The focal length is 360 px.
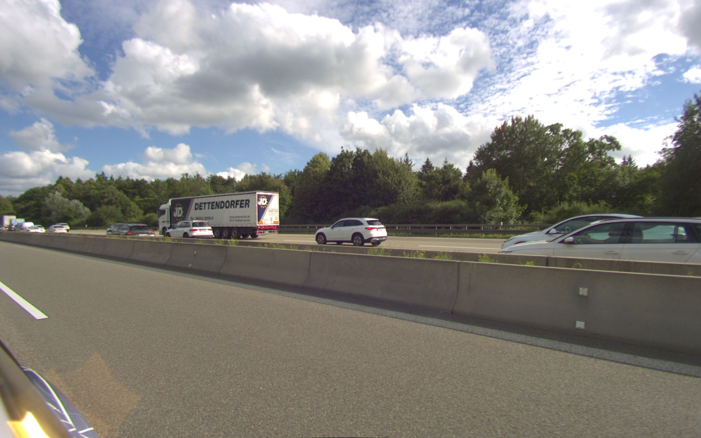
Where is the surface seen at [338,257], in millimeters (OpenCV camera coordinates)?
(-137, 808, 7589)

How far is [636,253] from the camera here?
647 centimetres

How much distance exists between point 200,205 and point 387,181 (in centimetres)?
2063

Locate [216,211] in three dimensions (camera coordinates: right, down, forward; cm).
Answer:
(-1185, -58, 3349)

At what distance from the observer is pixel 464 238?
1151 inches

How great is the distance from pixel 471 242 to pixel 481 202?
10909 millimetres

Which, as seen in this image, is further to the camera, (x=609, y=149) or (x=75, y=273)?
(x=609, y=149)

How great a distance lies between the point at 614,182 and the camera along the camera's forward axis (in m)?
38.9

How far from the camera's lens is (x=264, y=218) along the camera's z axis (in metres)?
30.0

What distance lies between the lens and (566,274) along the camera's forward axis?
4.87m

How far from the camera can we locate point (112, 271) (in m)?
11.7

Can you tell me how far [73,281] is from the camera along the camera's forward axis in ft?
31.6

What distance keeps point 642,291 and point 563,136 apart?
46.2 meters

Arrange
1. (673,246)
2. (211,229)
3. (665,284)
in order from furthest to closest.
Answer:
(211,229), (673,246), (665,284)

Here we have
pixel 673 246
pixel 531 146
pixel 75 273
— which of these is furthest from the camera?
pixel 531 146

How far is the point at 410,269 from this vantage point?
6.40 meters

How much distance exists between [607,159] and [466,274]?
48.9 m

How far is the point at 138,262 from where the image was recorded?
14.1 meters

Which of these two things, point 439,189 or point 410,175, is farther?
point 439,189

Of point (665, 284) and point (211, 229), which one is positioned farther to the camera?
point (211, 229)

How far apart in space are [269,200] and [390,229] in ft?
45.1

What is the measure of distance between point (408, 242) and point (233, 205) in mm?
15857

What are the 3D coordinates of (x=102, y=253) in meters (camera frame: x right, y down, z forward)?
(-11.38, 1.62, 17.10)
